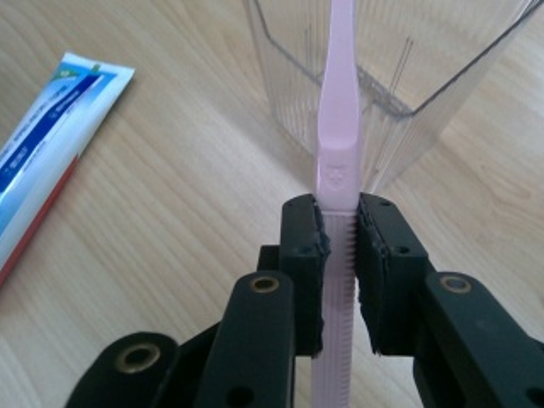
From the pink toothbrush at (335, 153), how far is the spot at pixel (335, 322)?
About 4.6 centimetres
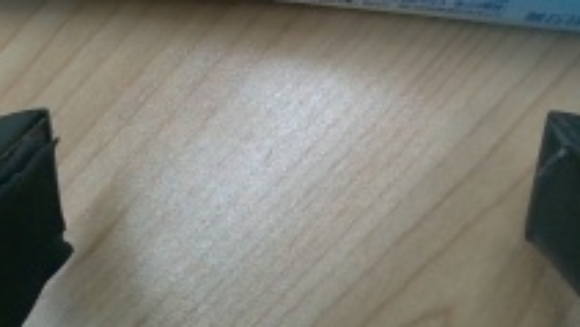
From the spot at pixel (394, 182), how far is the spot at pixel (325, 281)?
About 2.3 centimetres
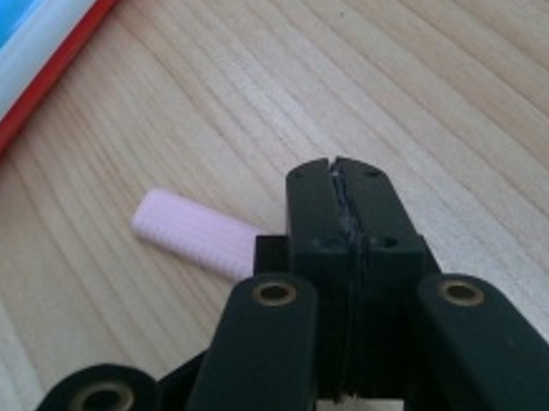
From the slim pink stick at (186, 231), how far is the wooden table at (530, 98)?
About 9.0 centimetres
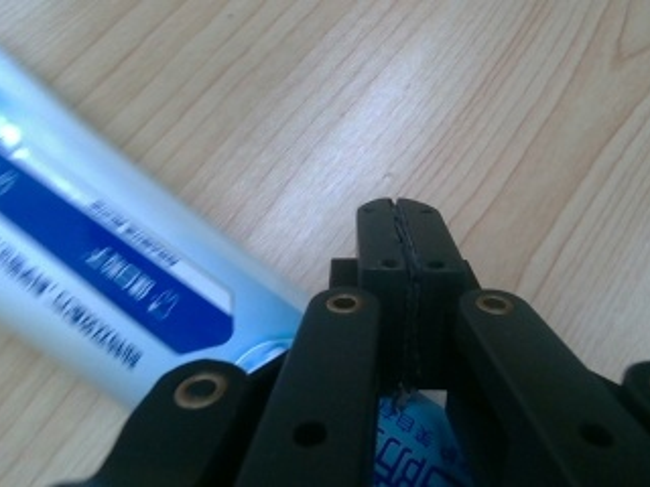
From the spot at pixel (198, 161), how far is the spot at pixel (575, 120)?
About 11.1 centimetres
